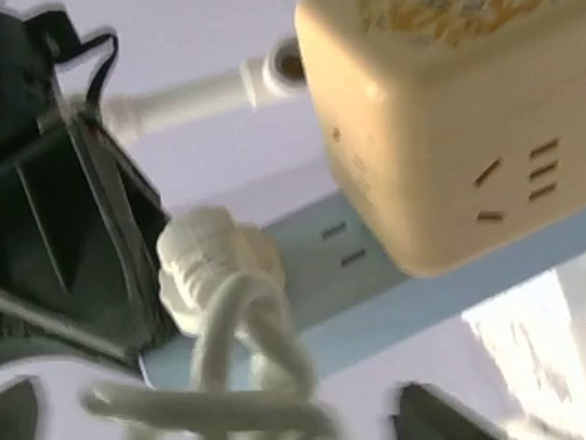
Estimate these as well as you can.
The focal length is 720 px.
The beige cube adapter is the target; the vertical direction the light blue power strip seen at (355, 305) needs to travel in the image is up.
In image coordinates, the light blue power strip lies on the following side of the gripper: right.
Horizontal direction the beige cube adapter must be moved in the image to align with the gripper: left.
